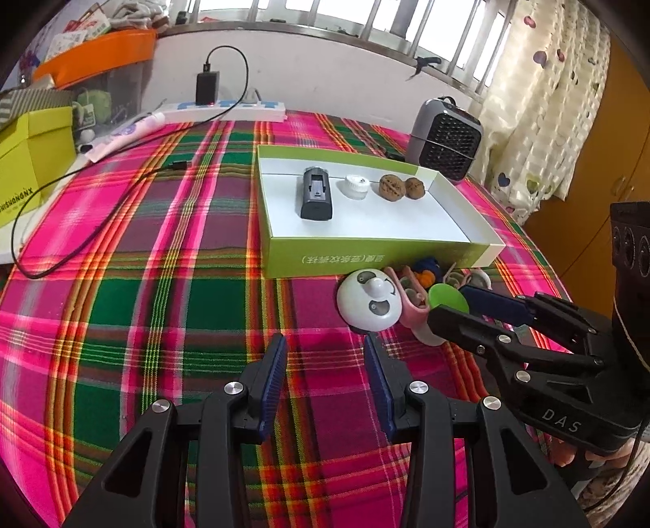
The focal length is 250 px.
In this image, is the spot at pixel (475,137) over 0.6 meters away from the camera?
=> No.
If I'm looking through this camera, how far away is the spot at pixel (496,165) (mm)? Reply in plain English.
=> From where the picture was taken, the spot at pixel (496,165) is about 635 millimeters away.
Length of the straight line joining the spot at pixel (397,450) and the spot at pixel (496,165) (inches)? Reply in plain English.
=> The spot at pixel (496,165) lies at a distance from the spot at pixel (397,450) of about 34.9 inches.
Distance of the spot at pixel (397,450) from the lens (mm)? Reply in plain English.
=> In this image, the depth of the spot at pixel (397,450) is roughly 109 millimeters.
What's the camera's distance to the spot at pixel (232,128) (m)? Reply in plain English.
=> The distance between the lens and the spot at pixel (232,128) is 0.334 meters.
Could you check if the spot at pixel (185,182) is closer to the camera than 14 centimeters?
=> No.
